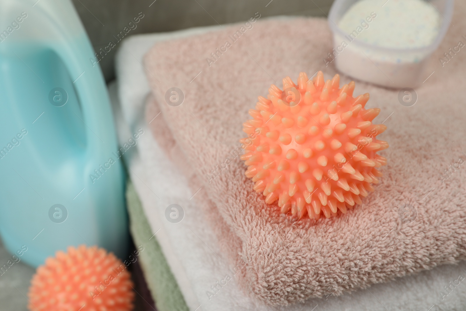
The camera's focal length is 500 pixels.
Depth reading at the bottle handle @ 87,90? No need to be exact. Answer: About 33cm.
